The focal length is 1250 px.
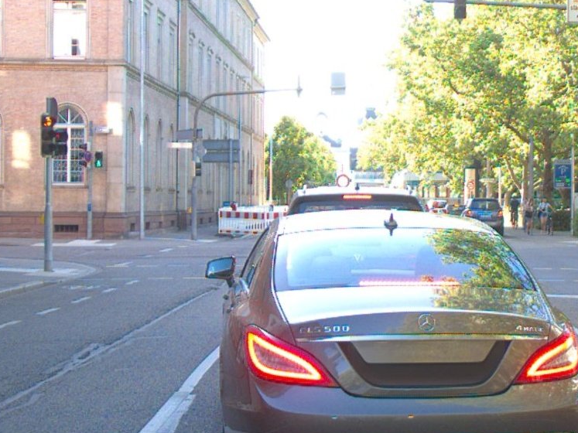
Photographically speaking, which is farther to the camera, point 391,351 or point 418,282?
point 418,282

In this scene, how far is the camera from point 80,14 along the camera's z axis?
148ft

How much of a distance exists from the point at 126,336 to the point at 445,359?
923cm

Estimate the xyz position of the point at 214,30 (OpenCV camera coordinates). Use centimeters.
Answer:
(-389, -940, 6657)

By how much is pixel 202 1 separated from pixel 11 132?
66.2 feet

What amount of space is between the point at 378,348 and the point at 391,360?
0.13m

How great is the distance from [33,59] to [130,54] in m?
3.73

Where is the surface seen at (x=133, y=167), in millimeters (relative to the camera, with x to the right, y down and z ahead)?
(-5762, -1755, 47329)

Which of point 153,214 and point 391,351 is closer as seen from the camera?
point 391,351

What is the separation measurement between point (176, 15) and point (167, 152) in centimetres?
620

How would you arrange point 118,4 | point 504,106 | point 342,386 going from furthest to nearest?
point 504,106, point 118,4, point 342,386

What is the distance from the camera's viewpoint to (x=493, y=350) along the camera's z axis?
18.3 ft

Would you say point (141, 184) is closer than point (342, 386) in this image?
No

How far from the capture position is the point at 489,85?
6618 centimetres

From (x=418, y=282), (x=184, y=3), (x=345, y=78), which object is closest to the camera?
(x=418, y=282)

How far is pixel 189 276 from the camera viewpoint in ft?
83.4

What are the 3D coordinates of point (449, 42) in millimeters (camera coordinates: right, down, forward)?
(9378, -9735, 72374)

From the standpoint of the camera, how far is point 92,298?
20.3 meters

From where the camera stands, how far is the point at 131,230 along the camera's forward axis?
46809mm

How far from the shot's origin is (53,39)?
45.0 metres

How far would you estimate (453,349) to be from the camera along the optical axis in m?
5.74

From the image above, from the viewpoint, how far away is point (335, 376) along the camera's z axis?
18.6 ft

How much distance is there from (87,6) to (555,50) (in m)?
18.1
